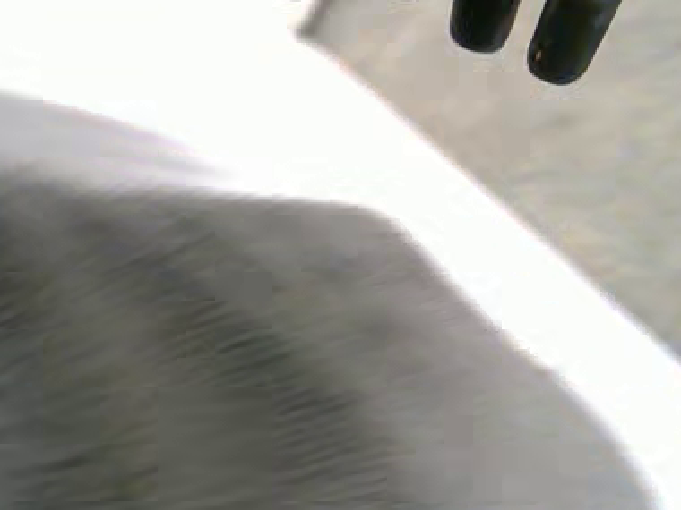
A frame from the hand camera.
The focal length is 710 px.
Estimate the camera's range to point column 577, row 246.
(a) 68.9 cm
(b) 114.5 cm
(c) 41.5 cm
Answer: (a) 68.9 cm
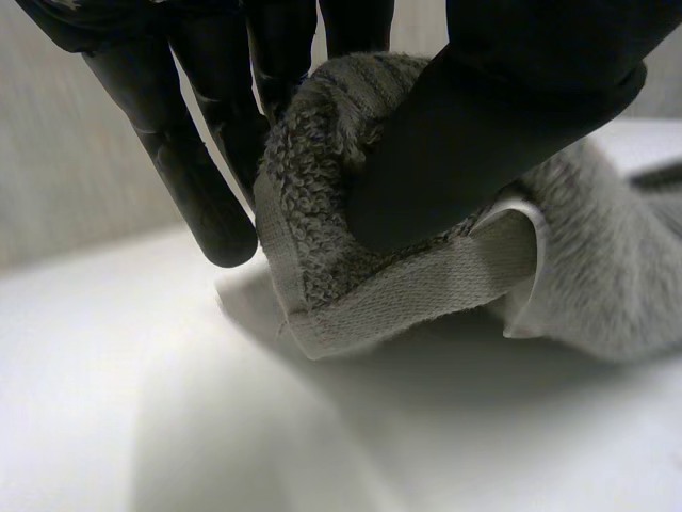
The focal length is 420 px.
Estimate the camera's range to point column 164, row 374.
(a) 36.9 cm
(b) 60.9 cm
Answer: (a) 36.9 cm
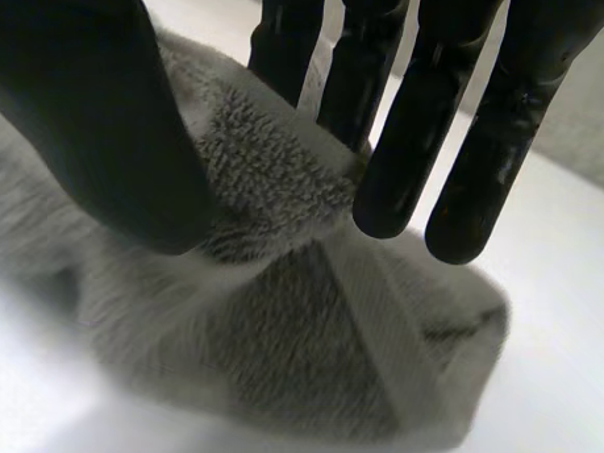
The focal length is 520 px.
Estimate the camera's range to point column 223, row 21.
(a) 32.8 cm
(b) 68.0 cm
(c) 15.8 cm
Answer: (b) 68.0 cm
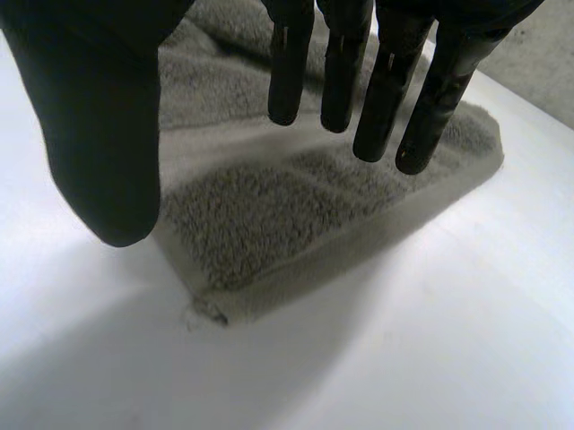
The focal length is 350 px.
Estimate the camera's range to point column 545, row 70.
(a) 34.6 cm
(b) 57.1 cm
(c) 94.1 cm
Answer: (b) 57.1 cm
